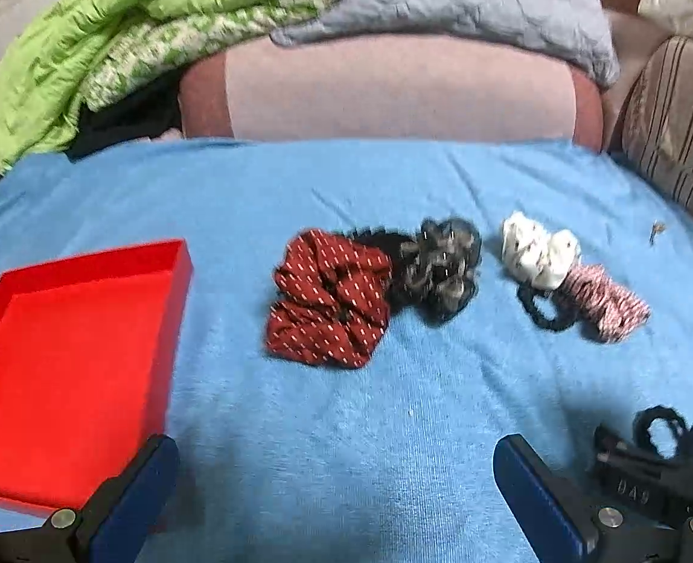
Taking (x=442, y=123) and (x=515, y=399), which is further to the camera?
(x=442, y=123)

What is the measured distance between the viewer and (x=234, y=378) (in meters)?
0.242

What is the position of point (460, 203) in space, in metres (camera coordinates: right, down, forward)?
(0.132, -0.094, 0.415)

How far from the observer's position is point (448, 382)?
9.59 inches

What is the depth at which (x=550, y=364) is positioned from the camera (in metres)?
0.253

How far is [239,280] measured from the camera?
0.316m

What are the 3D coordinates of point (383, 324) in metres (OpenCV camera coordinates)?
(0.025, 0.029, 0.249)

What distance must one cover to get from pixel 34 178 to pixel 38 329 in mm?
417

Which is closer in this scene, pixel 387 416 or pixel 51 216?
pixel 387 416

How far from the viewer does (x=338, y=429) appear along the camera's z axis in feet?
0.709

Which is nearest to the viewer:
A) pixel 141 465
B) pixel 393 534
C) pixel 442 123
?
pixel 141 465

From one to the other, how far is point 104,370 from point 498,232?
1.290ft

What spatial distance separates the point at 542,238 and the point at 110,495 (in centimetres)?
35.6

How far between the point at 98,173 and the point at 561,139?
81.5 centimetres

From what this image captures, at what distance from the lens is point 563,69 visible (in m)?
0.546

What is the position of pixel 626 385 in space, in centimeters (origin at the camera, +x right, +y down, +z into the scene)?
(23.2, 7.6, 23.3)

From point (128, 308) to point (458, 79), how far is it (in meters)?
0.584

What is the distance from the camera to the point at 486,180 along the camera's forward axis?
1.506 feet

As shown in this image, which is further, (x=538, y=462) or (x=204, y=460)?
(x=204, y=460)

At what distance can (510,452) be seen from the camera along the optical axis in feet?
0.297

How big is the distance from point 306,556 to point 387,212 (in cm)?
33.1

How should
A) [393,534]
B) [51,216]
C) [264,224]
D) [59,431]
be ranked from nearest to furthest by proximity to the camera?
[393,534]
[59,431]
[264,224]
[51,216]

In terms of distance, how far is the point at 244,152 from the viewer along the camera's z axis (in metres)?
0.529
